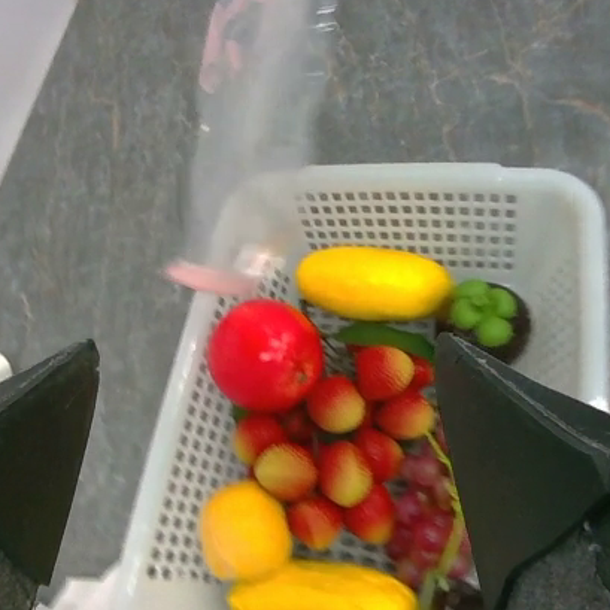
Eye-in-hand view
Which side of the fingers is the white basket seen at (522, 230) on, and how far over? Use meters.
right by 0.180 m
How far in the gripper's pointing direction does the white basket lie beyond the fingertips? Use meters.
0.209 m
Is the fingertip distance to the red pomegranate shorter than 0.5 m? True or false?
true
